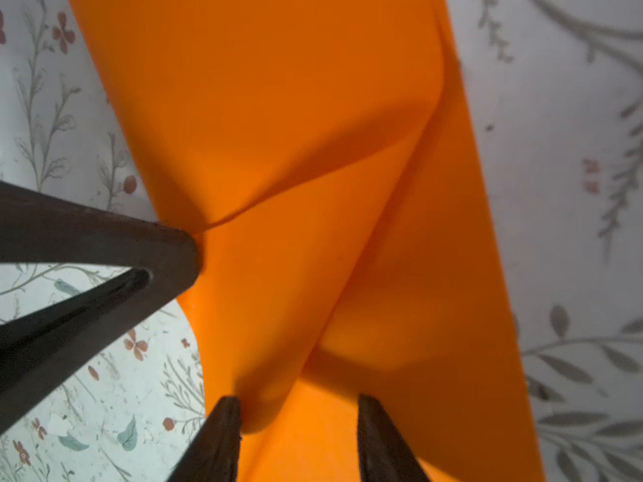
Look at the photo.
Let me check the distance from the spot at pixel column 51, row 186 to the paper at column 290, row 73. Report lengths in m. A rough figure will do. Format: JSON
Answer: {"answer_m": 0.12}
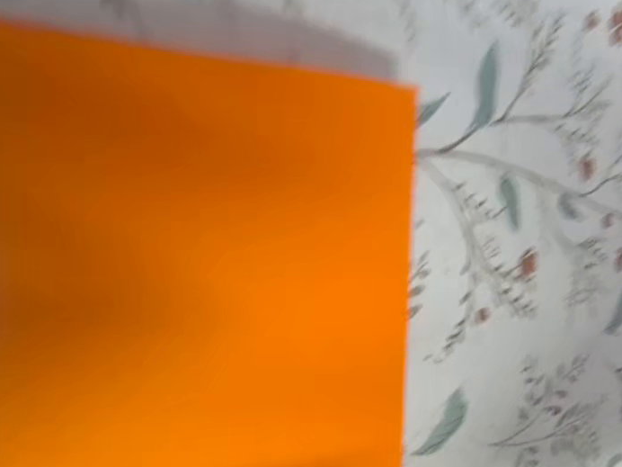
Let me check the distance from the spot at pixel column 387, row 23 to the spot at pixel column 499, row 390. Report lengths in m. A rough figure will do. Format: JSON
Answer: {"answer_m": 0.13}
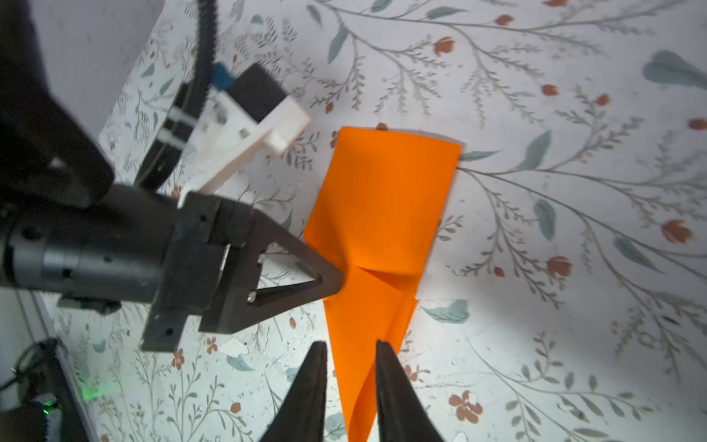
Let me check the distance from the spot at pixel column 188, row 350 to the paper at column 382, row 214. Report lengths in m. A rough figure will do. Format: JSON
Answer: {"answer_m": 0.22}
